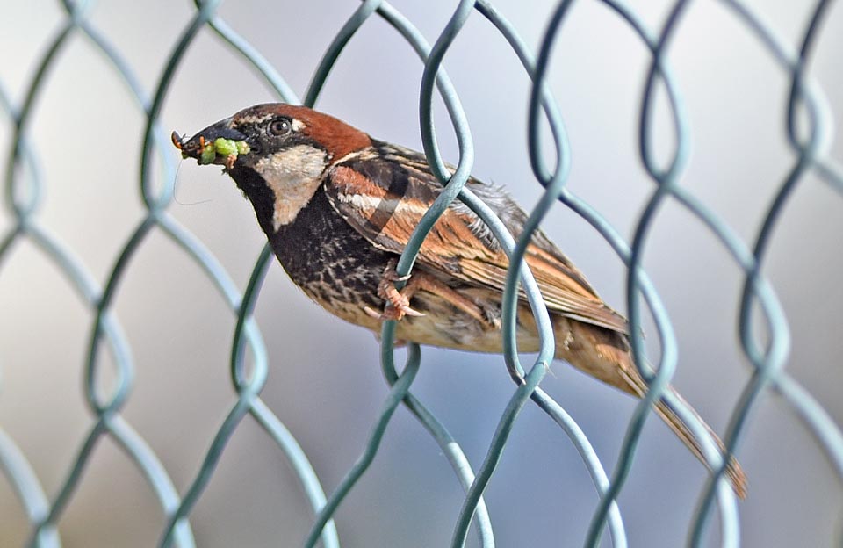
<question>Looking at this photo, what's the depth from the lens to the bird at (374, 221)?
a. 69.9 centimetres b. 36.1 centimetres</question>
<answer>b.</answer>
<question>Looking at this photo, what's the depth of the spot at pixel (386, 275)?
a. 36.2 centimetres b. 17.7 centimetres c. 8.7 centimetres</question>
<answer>a.</answer>
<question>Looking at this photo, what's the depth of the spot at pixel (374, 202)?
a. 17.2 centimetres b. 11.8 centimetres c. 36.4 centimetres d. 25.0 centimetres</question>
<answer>c.</answer>
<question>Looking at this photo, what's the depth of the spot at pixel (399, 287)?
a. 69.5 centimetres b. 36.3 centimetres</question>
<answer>b.</answer>
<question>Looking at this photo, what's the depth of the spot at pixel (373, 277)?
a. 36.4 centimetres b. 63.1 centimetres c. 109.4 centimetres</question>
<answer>a.</answer>
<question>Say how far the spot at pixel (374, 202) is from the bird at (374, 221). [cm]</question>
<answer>0.5 centimetres</answer>
